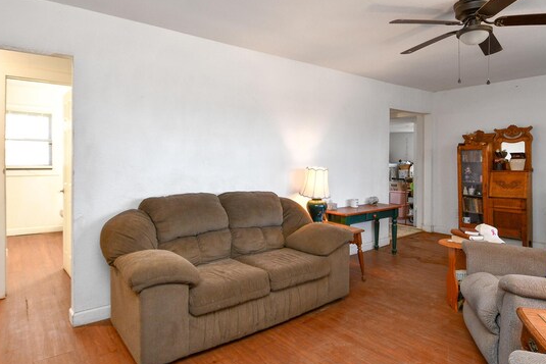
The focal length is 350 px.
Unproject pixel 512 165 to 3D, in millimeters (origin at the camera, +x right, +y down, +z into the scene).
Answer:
(3451, -237, 4952)

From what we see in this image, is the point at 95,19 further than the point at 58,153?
No

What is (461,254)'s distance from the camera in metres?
3.12

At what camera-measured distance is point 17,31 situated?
2503mm

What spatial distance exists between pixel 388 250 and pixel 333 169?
58.7 inches

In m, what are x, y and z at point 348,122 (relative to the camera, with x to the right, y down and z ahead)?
(1.04, -0.82, 4.76)

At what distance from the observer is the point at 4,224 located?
332cm

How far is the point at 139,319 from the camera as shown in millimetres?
2125

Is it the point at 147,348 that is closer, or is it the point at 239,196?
the point at 147,348

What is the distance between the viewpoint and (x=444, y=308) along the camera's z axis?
3.07 m

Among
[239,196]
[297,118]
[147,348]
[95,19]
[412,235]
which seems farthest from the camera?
[412,235]

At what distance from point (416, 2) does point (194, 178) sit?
237 centimetres

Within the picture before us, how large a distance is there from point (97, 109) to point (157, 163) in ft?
2.12

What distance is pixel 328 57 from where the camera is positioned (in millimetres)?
3967

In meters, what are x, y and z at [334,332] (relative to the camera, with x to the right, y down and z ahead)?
(0.46, 1.14, 2.66)

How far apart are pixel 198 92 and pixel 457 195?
14.9 ft

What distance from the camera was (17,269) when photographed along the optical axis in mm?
4174

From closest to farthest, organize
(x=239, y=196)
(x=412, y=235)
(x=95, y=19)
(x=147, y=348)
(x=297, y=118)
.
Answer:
(x=147, y=348) → (x=95, y=19) → (x=239, y=196) → (x=297, y=118) → (x=412, y=235)

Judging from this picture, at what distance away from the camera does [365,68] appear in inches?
175

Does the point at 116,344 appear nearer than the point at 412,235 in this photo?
Yes

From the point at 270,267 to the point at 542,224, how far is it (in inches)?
170

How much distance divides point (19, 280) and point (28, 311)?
0.98m

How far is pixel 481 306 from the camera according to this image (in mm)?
2167
